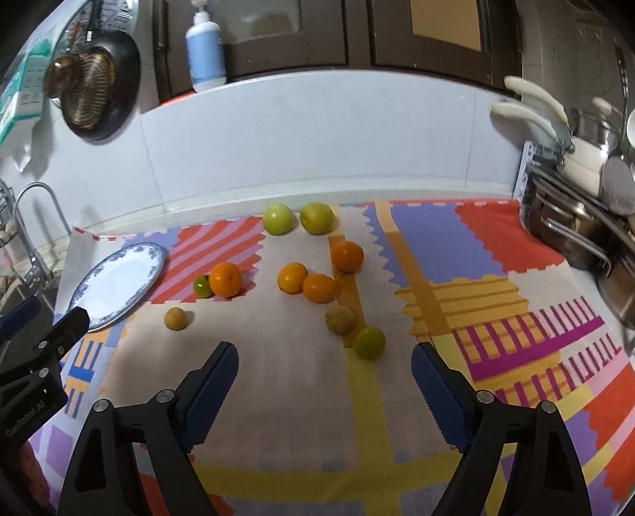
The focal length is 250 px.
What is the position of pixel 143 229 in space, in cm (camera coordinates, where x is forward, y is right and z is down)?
(43.3, -35.9, -6.4)

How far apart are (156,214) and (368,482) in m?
0.532

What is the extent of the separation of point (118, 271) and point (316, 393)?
40.5cm

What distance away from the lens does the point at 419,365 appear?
0.095 m

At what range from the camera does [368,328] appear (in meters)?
0.213

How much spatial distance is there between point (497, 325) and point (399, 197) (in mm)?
275

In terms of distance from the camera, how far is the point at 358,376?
19.9 centimetres

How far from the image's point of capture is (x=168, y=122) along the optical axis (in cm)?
33.1

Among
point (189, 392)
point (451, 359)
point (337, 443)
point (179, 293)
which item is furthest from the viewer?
point (179, 293)

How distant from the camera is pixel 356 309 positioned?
26.2cm

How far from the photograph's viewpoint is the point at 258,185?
16.48 inches

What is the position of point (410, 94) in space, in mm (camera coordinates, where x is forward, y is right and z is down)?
(324, 145, -264)

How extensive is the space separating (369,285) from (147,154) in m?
0.441

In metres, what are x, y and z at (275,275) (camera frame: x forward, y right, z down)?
(0.317, -0.053, 0.022)

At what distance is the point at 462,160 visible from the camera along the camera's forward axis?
38.9cm

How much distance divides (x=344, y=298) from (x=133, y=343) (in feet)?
0.863

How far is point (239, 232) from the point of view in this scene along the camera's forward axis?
411 mm

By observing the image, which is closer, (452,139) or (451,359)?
(451,359)

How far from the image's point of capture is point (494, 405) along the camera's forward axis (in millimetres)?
56

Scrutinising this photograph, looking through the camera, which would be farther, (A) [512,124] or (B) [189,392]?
(A) [512,124]

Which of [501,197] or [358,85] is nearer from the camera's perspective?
[358,85]

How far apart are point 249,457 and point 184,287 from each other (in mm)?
239

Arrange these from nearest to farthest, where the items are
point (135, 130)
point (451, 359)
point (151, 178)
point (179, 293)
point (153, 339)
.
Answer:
point (451, 359), point (153, 339), point (179, 293), point (135, 130), point (151, 178)
